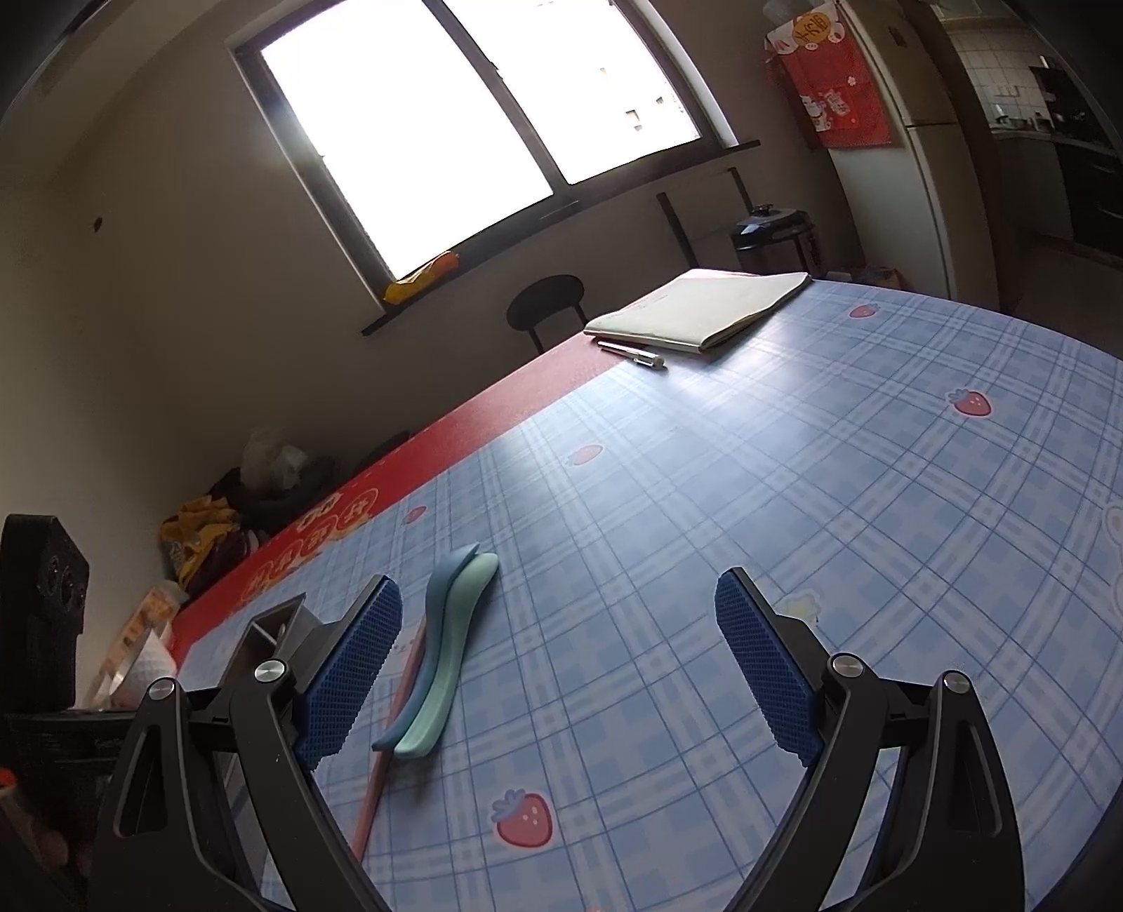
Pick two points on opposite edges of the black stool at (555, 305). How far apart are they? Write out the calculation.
Physical span ≈ 22.9 cm
Edges: (519, 331), (584, 287)
Apparent span = sqrt((584 - 519)^2 + (331 - 287)^2) = 78 px
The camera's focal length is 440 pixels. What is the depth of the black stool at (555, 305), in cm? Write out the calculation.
Distance = focal length * physical span / apparent span = 440 * 22.9 / 78 = 129.2 cm
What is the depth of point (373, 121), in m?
1.032
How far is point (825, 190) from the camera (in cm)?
126.3
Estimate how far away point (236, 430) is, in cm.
117.4
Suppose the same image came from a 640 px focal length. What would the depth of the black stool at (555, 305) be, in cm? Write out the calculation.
Distance = focal length * physical span / apparent span = 640 * 22.9 / 78 = 187.9 cm
